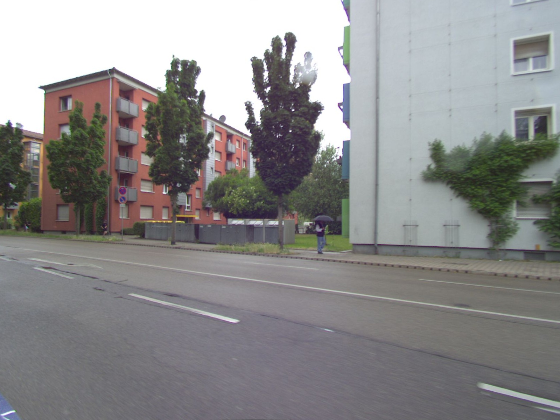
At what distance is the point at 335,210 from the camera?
43047 mm

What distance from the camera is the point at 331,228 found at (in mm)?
43808

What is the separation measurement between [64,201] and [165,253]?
15672 mm

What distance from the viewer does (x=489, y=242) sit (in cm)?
1449

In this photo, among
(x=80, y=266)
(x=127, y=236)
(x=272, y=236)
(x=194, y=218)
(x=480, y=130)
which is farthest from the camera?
(x=194, y=218)

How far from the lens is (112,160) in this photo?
31770 millimetres

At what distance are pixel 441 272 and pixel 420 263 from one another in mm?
1816

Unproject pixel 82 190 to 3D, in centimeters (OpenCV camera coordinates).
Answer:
(-1604, -155, 2727)

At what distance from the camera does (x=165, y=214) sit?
127 ft

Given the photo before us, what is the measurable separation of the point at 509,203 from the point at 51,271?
54.8 ft

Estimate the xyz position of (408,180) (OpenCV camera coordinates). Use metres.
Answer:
(5.58, -1.27, 15.70)

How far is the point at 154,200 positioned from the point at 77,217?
7.50 m

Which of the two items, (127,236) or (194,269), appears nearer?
(194,269)

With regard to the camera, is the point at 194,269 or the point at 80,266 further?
the point at 80,266

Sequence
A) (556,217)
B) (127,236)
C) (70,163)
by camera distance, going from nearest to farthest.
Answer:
(556,217)
(70,163)
(127,236)

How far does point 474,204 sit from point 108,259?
15179mm

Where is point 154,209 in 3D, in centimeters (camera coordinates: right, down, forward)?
(-1358, -7, 3676)

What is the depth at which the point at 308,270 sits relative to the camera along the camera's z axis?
36.4ft

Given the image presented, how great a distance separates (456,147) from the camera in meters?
15.0

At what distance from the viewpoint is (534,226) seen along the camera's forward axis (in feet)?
45.9

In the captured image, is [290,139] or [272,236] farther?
[272,236]

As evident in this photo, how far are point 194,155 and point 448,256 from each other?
50.5 ft

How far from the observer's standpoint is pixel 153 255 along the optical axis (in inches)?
640
